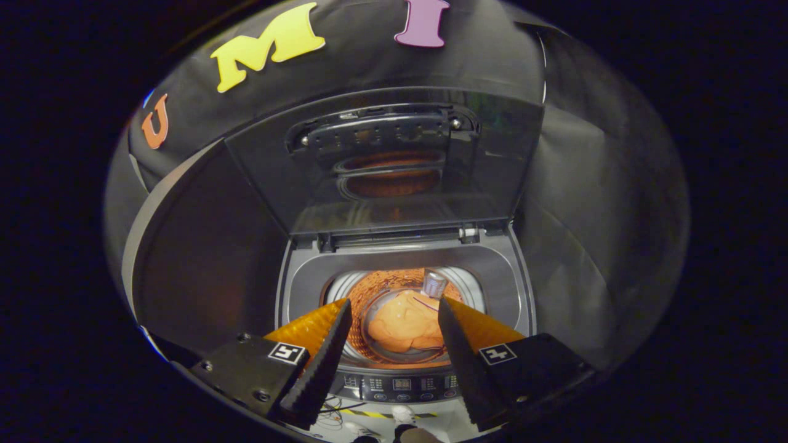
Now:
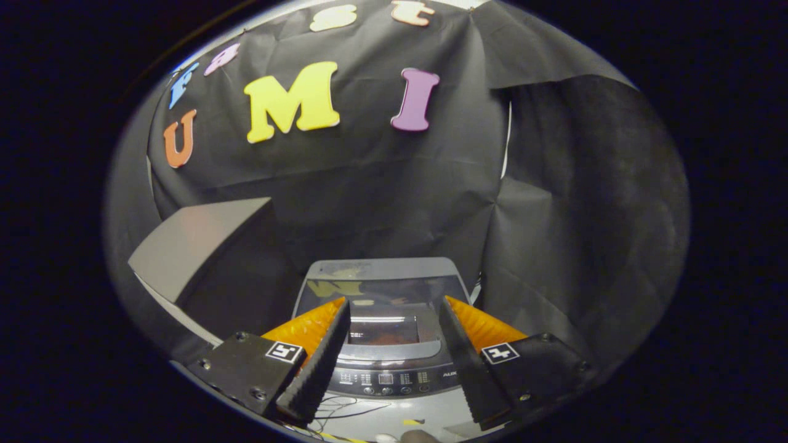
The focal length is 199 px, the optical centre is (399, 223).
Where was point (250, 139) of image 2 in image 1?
[220, 89]
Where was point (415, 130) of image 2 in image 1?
[427, 47]
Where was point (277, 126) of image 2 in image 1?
[249, 68]
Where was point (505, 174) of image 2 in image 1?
[545, 101]
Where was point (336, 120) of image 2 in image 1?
[321, 44]
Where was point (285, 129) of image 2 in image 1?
[259, 67]
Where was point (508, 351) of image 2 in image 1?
on the gripper
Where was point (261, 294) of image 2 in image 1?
[240, 274]
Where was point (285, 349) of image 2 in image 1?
on the gripper
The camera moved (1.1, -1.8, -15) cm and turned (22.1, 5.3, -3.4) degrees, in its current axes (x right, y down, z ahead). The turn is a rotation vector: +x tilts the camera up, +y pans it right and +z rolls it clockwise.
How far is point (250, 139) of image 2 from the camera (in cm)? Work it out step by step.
In image 1: (220, 89)
Lens distortion: too large to triangulate
Depth ≈ 49.3 cm
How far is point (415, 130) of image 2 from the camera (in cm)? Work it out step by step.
In image 1: (427, 47)
Lens distortion: too large to triangulate
Depth ≈ 64.0 cm
